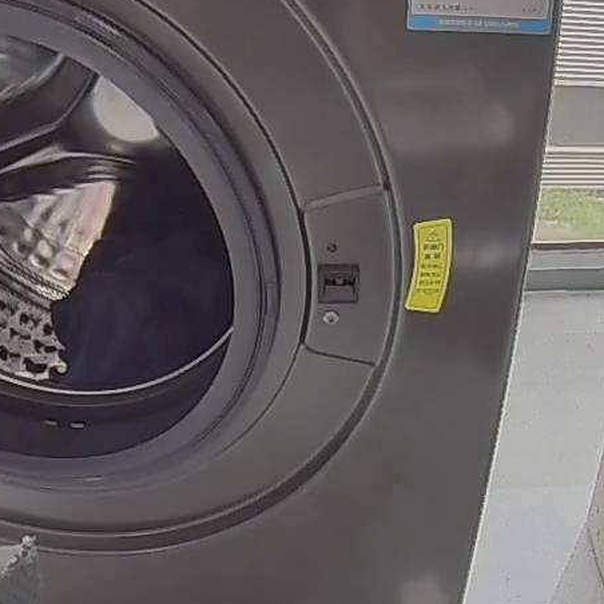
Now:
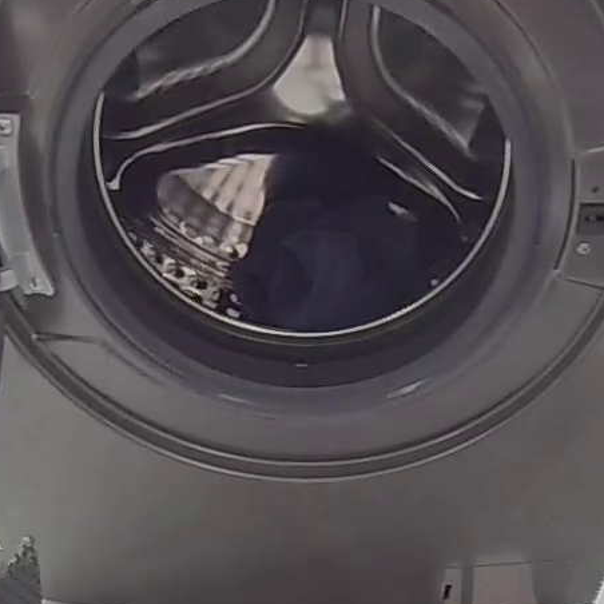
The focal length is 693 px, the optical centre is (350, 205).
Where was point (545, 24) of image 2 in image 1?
[236, 48]
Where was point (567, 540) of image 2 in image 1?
out of view
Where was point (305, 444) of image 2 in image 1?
[68, 514]
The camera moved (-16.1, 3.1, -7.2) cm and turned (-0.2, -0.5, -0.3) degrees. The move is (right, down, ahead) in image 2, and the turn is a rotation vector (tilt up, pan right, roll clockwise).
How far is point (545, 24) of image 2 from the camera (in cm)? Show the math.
In image 1: (236, 48)
Lens distortion: too large to triangulate
Depth by eye ≈ 38.3 cm
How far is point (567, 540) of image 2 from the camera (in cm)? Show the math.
In image 1: out of view, so can't triangulate
Depth by eye ≈ 57.4 cm
